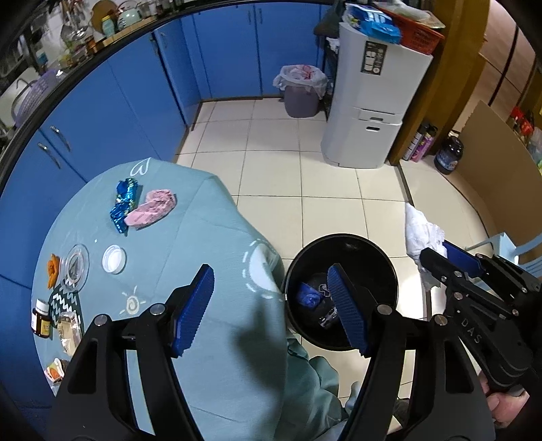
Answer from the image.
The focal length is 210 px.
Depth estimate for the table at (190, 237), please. approx. 24.2 cm
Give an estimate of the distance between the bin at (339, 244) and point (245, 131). approx. 101.2 cm
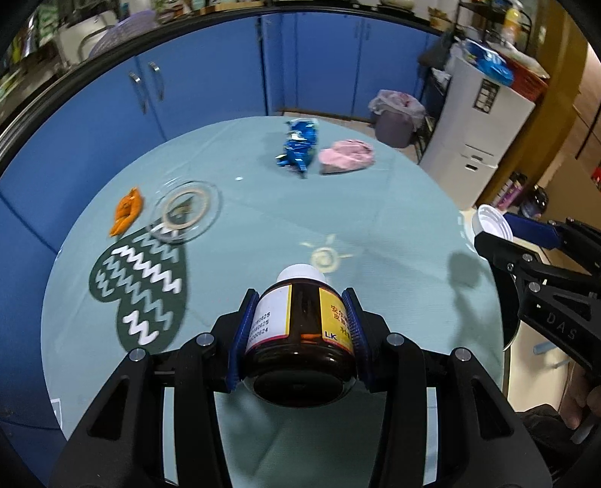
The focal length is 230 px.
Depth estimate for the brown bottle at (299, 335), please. approx. 7.5 cm
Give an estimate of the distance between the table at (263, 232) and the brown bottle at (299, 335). approx. 14.7 cm
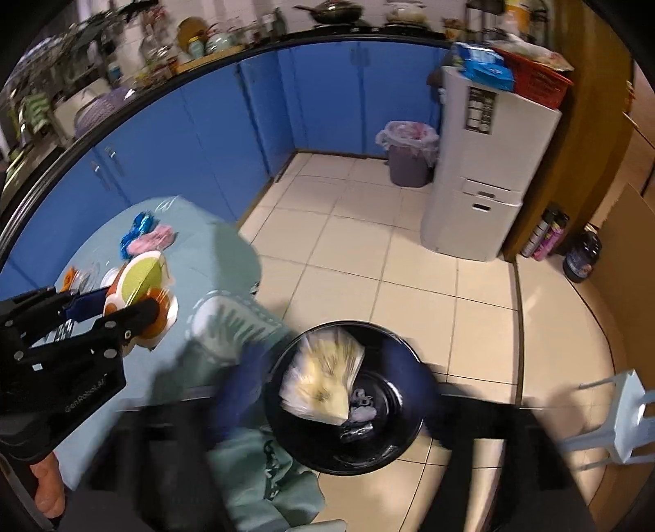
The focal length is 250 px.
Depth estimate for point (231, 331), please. approx. 25.9 cm
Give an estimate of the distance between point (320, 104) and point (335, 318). approx. 115.3 cm
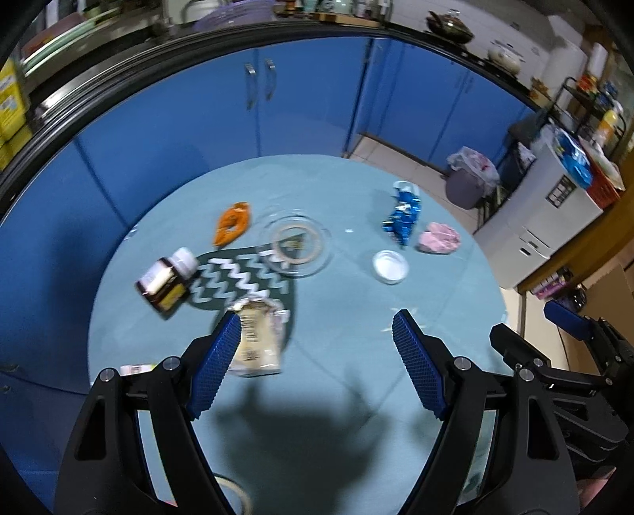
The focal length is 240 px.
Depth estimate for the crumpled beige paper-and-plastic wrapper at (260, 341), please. approx. 19.9 cm
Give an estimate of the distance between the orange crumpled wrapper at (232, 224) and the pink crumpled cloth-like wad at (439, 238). approx. 26.6 cm
